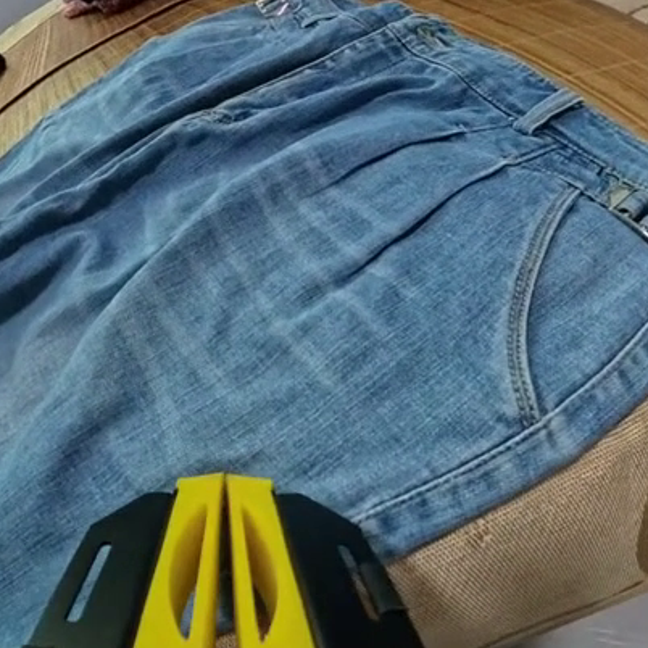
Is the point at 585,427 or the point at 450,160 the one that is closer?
the point at 585,427

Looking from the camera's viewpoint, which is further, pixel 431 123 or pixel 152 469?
pixel 431 123

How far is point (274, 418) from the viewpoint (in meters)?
0.175

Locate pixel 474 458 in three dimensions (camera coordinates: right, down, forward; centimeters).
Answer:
(5.4, 4.3, 15.2)

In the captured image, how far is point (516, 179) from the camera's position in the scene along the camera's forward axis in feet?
0.753

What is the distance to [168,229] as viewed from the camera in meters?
0.266

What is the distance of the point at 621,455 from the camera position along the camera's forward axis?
0.154 metres

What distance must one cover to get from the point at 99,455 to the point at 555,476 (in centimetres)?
18.9

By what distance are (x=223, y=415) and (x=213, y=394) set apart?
0.037 ft

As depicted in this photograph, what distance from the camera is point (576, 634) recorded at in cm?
55.3

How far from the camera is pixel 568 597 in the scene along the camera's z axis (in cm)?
16.7

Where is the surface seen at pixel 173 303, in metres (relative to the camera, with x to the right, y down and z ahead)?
(-0.071, -0.012, 0.215)

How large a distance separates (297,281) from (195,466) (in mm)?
96

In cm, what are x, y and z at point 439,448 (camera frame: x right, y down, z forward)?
(4.2, 4.2, 15.6)

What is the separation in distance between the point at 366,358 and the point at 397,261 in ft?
0.172

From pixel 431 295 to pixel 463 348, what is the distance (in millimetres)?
29

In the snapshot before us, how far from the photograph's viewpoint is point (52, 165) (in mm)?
367

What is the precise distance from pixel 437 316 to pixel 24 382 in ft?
0.733

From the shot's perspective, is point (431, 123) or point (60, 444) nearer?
point (60, 444)

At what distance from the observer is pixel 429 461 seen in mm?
154

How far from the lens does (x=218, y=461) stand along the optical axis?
169mm
